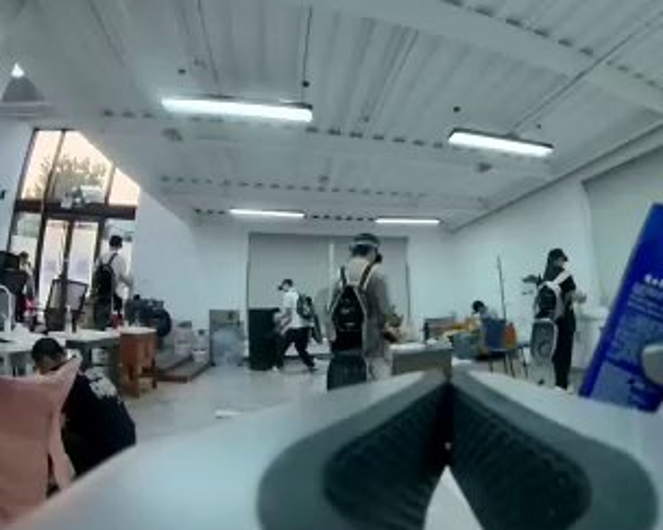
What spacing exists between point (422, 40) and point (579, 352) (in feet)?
12.177

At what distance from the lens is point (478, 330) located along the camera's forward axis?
517.4 centimetres

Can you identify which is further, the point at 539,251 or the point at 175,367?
the point at 175,367

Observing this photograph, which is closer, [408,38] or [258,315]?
[408,38]

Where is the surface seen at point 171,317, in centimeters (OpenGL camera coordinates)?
(-285.2, -95.1, -607.7)

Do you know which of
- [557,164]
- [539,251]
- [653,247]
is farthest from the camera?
[539,251]

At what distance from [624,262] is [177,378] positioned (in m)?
6.210

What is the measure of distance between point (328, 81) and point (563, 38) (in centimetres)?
193.5

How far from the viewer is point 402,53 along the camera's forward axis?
81.73 inches

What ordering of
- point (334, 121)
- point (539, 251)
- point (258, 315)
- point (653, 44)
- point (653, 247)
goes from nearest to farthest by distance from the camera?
point (653, 247) < point (653, 44) < point (334, 121) < point (539, 251) < point (258, 315)

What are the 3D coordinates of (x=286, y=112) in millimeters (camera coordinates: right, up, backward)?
(-397, 1164, -2486)

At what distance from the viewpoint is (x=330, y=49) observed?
85.22 inches

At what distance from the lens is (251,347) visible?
596.4 centimetres

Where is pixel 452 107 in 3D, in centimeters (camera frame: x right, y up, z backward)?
(107.7, 149.1, -272.9)

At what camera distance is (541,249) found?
14.134 ft

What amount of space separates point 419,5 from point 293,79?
51.45 inches

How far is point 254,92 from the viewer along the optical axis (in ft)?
9.113

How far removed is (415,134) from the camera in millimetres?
3321

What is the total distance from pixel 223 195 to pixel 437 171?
129.01 inches

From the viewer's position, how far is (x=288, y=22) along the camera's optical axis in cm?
193.8

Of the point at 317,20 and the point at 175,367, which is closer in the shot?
the point at 317,20

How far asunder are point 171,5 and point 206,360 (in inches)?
220.83

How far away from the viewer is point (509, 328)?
470.9 centimetres
